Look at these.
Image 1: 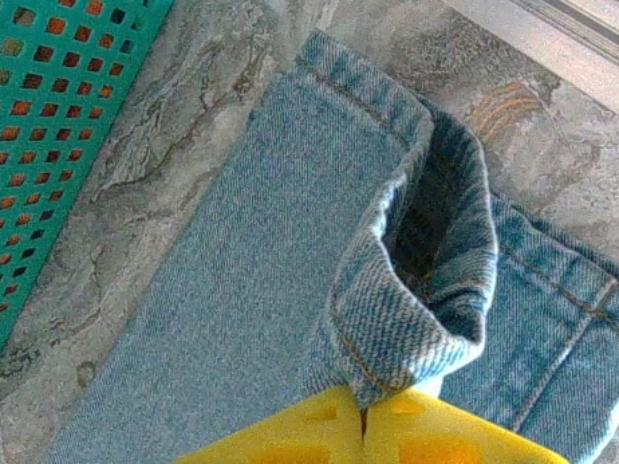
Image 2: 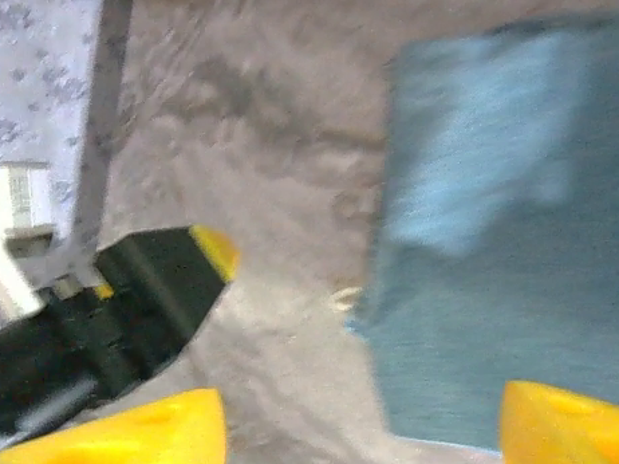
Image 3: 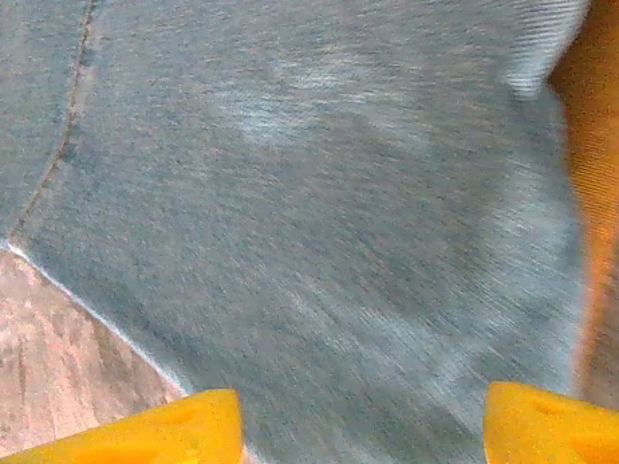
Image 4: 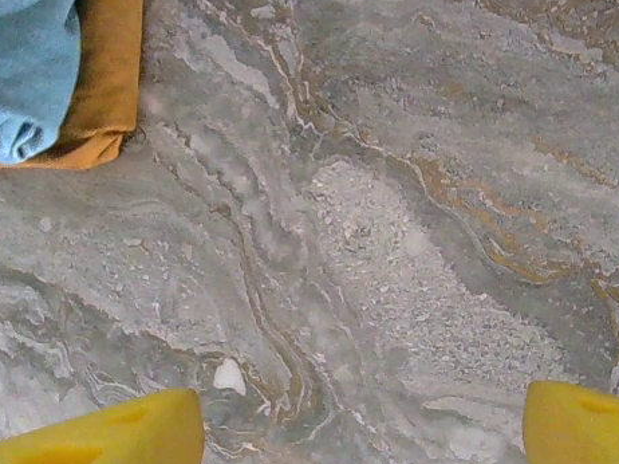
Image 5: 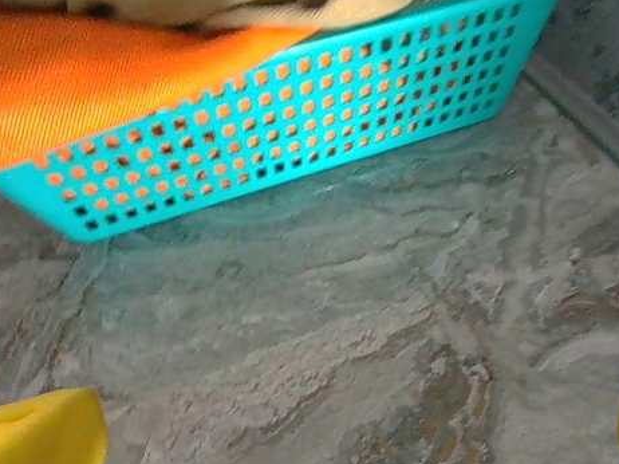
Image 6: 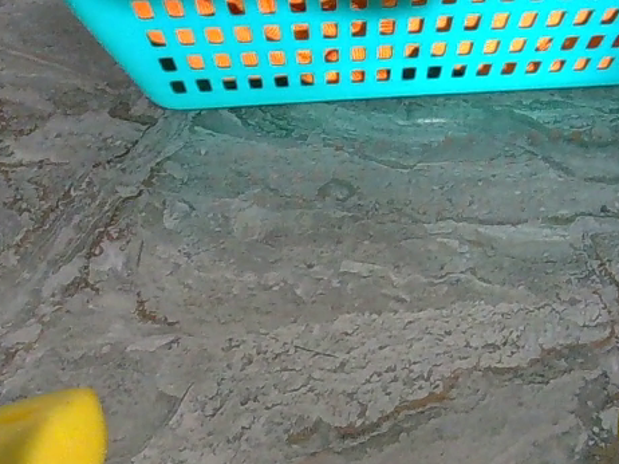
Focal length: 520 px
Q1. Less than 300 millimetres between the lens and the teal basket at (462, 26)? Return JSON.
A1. {"estimate": true}

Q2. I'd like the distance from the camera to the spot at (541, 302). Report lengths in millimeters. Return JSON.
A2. {"estimate_mm": 169}

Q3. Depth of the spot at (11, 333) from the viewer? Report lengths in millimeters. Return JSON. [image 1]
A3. {"estimate_mm": 293}

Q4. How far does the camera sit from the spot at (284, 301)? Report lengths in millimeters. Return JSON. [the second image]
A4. {"estimate_mm": 439}

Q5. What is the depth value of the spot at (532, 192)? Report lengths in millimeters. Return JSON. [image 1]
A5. {"estimate_mm": 176}

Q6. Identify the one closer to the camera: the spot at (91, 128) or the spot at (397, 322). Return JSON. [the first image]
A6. {"estimate": "spot at (397, 322)"}

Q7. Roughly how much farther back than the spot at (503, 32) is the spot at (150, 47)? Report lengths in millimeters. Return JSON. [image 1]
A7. {"estimate_mm": 67}

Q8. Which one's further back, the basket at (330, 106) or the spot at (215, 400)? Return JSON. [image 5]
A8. {"estimate": "basket at (330, 106)"}

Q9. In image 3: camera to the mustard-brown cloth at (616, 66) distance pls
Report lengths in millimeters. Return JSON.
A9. {"estimate_mm": 140}

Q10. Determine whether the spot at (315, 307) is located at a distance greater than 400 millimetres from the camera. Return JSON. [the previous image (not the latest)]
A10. {"estimate": false}

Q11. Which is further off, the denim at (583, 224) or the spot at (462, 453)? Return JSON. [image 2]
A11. {"estimate": "spot at (462, 453)"}

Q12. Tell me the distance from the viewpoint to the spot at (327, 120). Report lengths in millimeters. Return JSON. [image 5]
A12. {"estimate_mm": 284}

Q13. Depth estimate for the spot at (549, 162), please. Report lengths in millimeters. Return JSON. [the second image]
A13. {"estimate_mm": 263}

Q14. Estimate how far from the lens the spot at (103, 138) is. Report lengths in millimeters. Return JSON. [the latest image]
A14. {"estimate_mm": 232}

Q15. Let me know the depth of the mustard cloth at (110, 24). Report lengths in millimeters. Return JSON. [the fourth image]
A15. {"estimate_mm": 317}

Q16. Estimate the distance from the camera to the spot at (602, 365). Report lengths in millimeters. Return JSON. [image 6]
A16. {"estimate_mm": 155}

